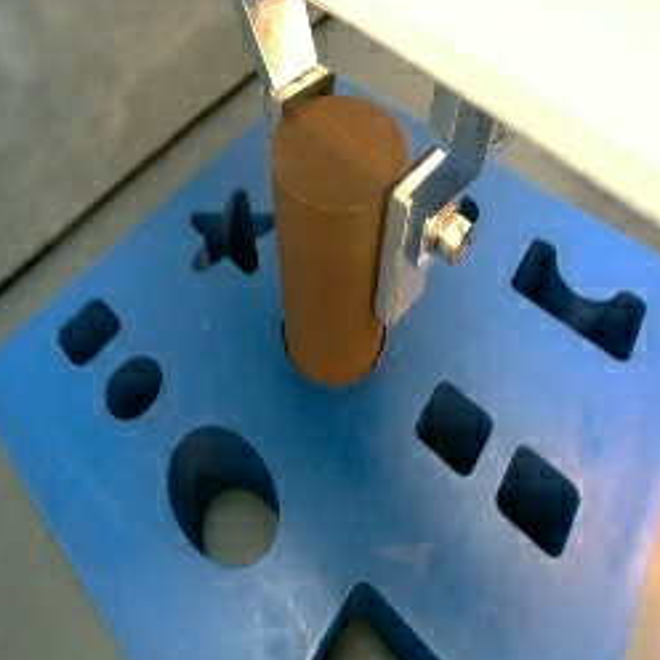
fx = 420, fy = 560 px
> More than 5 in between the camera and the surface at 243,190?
Yep
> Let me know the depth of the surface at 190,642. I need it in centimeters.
Close to 13 cm.
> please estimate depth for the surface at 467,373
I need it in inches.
7 in, roughly.
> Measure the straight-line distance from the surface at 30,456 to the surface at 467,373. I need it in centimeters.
Close to 18 cm.
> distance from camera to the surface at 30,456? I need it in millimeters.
160 mm or so.
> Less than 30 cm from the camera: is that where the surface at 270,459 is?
Yep
